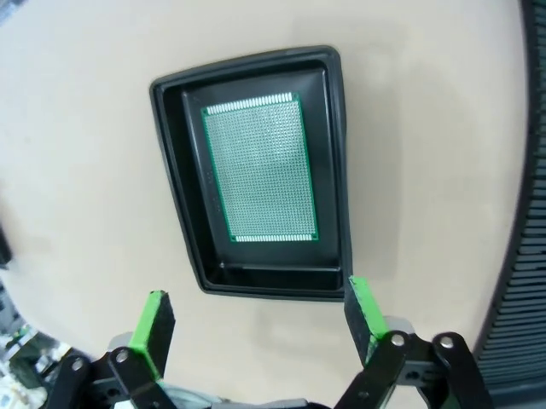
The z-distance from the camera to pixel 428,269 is 239 millimetres.
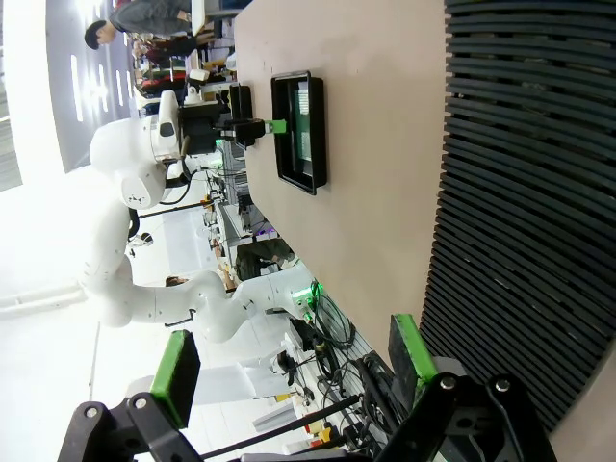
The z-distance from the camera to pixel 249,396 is 1241 millimetres.
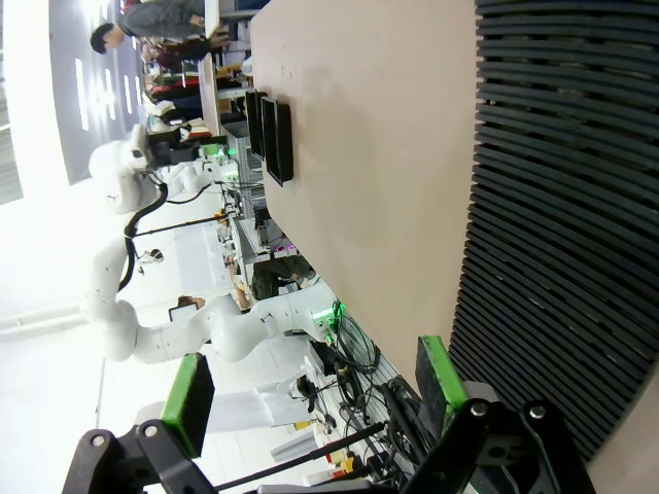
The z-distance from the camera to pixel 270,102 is 765 millimetres.
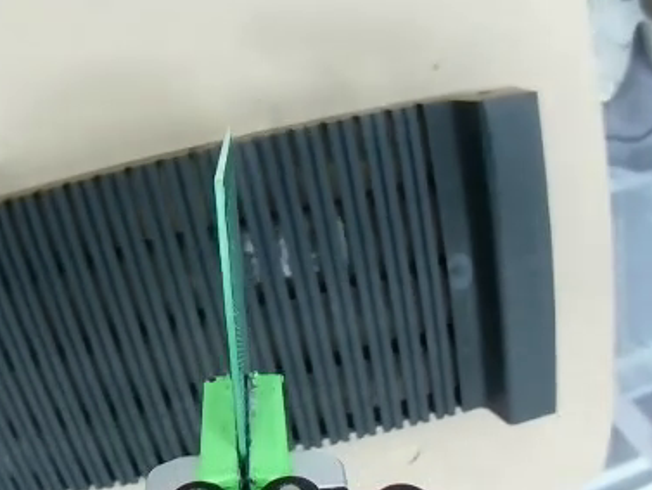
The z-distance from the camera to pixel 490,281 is 313 millimetres.
